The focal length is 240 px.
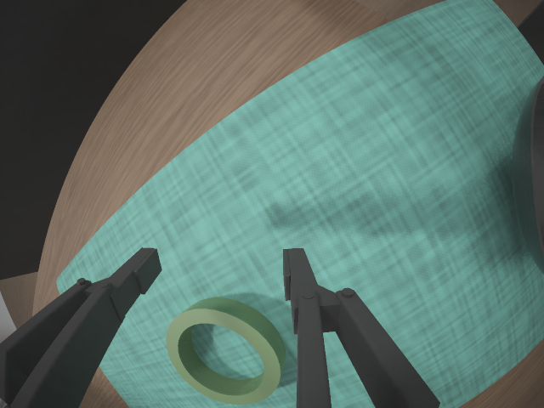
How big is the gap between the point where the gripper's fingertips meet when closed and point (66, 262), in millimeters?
272

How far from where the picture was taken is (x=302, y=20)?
0.550 ft

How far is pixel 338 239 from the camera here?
165 mm

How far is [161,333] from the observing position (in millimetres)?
201

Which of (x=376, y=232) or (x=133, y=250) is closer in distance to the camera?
(x=376, y=232)

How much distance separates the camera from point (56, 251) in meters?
0.242

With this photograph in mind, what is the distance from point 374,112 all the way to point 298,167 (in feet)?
0.231

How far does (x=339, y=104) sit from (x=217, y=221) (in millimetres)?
128

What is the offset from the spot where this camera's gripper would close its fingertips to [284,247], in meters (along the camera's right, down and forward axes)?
(0.039, 0.000, 0.045)

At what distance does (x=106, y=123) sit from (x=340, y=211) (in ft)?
0.830

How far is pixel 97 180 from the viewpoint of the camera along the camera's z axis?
21.6cm

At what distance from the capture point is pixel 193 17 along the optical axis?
0.190 meters

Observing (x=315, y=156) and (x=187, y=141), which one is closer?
(x=315, y=156)

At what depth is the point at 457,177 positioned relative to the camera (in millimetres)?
144

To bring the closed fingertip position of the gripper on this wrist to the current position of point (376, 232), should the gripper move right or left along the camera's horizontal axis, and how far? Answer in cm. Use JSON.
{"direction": "right", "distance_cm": 10.3}

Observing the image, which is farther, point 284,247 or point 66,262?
point 66,262

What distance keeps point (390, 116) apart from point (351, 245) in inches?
3.89

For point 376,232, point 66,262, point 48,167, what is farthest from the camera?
point 48,167

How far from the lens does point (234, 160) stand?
181 millimetres

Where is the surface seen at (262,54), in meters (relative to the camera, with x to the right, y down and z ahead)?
(-0.008, -0.124, 0.176)

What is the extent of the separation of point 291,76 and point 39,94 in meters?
0.459

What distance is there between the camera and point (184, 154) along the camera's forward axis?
0.190 m

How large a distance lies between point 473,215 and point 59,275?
484 millimetres

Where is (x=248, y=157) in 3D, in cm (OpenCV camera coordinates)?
(-1.7, -3.5, 17.8)

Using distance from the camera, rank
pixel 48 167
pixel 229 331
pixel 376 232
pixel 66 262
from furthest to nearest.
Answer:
pixel 48 167
pixel 66 262
pixel 229 331
pixel 376 232

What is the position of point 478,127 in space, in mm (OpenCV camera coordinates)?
(167, -61, 138)

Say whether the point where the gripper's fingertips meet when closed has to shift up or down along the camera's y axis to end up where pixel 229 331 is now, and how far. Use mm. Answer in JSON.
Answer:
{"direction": "down", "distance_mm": 77}
